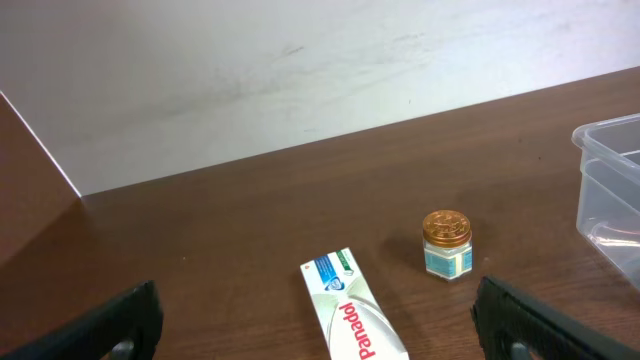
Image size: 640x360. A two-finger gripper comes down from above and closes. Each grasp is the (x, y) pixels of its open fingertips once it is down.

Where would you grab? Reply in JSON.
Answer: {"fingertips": [[412, 249], [484, 250]]}

